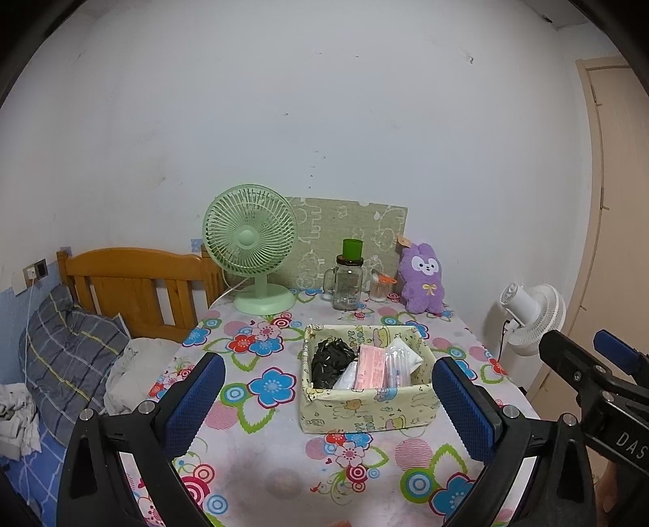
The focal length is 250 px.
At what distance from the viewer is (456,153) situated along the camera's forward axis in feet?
2.14

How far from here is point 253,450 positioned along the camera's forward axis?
0.27 metres

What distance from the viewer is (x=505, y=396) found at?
35.9 cm

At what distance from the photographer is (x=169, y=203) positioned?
26.37 inches

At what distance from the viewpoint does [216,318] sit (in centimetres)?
58.4

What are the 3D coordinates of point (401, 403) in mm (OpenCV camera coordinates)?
(96, 156, 287)

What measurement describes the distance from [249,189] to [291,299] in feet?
1.07

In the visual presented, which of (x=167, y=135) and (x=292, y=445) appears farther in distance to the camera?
(x=167, y=135)

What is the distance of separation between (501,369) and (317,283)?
0.59 m

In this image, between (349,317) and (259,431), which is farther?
(349,317)

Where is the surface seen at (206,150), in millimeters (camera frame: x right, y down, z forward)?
(-370, -407, 620)

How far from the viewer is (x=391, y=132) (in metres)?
0.63

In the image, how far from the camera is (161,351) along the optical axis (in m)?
0.55

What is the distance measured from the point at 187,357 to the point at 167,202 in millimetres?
535

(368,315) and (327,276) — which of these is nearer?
(368,315)

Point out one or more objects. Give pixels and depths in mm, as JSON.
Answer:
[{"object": "green desk fan", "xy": [253, 251], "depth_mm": 522}, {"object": "pale yellow fabric box", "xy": [365, 414], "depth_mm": 290}, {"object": "small toothpick jar", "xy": [379, 288], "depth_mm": 723}, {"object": "pink packet", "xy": [371, 367], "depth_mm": 338}, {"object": "black crumpled bag", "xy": [330, 361], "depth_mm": 351}, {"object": "purple plush rabbit", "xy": [422, 280], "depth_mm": 676}]

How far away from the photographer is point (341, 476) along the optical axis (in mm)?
247

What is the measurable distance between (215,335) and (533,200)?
3.898ft
